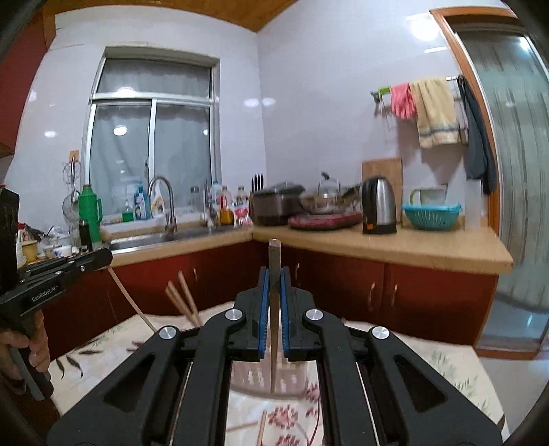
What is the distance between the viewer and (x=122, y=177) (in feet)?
4.148

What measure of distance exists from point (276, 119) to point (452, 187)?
4.773 ft

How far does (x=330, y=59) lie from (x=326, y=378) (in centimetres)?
170.2

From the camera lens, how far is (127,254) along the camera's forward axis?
2.344 ft

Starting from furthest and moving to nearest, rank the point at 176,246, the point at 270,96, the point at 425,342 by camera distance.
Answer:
1. the point at 270,96
2. the point at 176,246
3. the point at 425,342

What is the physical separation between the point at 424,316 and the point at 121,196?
183.4 cm

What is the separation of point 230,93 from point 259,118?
368 mm

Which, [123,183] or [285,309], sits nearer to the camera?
[285,309]

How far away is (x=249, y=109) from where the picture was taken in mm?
1752

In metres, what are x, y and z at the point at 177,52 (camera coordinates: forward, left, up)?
(1.281, 0.863, 1.498)

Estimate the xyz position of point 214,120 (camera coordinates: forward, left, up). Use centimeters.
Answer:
(163.5, 52.3, 86.7)

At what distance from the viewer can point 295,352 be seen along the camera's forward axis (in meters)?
0.065

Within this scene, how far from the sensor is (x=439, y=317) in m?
0.446

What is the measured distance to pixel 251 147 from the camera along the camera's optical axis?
1782 mm

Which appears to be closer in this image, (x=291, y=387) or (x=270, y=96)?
(x=291, y=387)

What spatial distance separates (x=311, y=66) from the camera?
1311mm

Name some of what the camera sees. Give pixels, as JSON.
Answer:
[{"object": "darker chopstick", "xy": [275, 309]}]

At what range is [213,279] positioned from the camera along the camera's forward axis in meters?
0.991
